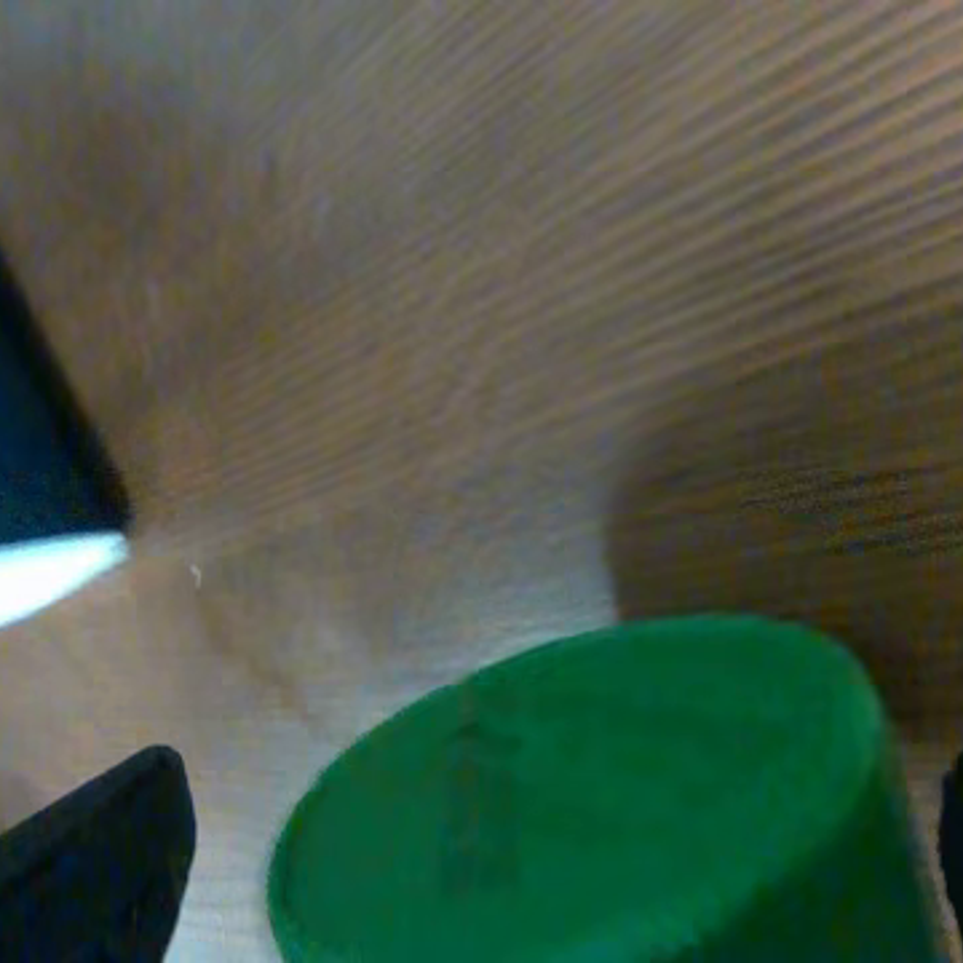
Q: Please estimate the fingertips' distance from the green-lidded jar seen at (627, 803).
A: Approximately 1.2 centimetres.
